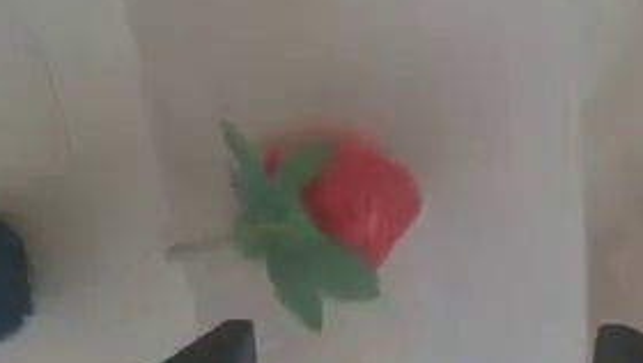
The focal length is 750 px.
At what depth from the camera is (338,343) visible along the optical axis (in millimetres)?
166

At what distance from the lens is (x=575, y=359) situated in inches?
6.82

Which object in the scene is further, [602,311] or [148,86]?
[602,311]

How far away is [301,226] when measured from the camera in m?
0.131

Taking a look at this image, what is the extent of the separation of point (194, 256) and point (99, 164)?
0.087 ft

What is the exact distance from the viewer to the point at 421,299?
16.6cm

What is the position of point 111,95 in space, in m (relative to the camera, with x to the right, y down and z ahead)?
(-0.041, -0.016, 0.150)

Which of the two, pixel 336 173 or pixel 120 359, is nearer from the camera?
pixel 336 173

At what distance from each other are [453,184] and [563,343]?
0.048 meters

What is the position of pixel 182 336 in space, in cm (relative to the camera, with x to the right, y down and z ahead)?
(-3.0, 3.4, 16.1)

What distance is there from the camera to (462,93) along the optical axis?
0.518 feet

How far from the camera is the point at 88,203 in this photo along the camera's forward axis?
6.05 inches

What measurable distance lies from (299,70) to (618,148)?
7.3 cm

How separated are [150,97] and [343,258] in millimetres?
52

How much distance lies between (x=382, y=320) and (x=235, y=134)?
52 millimetres

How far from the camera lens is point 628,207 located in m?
0.167

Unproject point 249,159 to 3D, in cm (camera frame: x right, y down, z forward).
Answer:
(-1.5, -0.4, 15.5)

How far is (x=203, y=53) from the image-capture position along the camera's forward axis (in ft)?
0.494

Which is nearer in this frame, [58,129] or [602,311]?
[58,129]

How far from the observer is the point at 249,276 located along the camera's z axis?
0.526 feet
